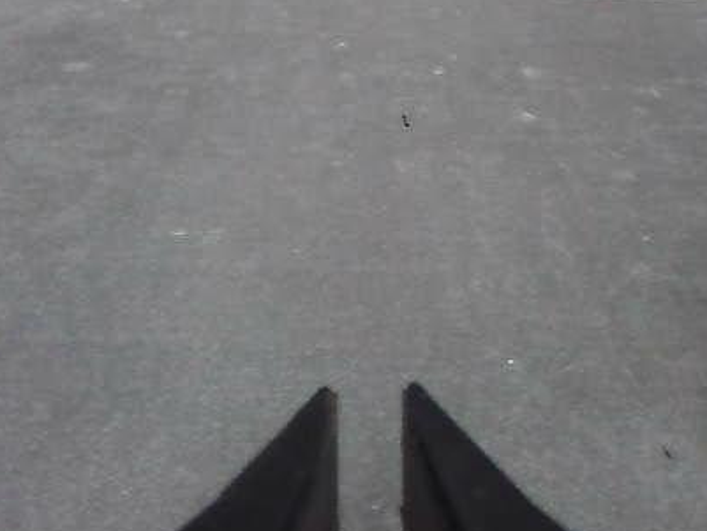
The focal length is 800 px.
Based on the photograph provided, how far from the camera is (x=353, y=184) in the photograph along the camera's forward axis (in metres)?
0.413

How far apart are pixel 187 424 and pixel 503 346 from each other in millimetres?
123

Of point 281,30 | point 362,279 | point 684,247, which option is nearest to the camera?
point 362,279

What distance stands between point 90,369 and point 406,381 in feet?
0.380

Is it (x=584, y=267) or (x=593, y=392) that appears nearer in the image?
(x=593, y=392)

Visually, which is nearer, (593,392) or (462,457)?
(462,457)

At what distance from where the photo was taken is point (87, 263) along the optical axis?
35.0 centimetres

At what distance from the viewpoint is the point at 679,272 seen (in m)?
0.360

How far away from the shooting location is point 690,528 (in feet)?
0.822

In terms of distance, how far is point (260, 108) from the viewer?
1.580 feet

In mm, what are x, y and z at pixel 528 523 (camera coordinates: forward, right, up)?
(83, 18, -26)

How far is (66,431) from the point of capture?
275 mm

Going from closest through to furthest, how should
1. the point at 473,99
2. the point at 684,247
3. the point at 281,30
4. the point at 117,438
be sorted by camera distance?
the point at 117,438
the point at 684,247
the point at 473,99
the point at 281,30

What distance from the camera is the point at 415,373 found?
0.992ft

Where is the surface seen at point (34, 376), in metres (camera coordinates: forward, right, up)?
(0.295, -0.115, -0.040)

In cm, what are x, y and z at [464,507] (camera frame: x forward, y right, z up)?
(8.6, 1.2, -2.6)

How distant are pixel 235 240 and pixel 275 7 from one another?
32.9 centimetres

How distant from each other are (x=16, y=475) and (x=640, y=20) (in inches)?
22.74

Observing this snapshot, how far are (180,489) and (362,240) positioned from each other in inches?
5.95

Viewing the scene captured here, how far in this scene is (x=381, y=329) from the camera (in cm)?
32.2

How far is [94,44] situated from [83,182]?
0.629ft

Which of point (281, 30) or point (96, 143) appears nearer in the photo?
point (96, 143)

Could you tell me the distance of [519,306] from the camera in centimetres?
33.6
